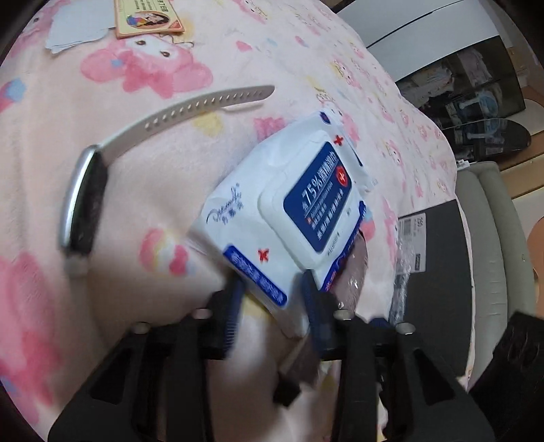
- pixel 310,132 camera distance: 5.3 inches
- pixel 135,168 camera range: 3.0 inches
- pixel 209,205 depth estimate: 3.7 inches
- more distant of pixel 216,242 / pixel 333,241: pixel 333,241
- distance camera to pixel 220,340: 2.6 inches
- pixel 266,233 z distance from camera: 4.3 inches
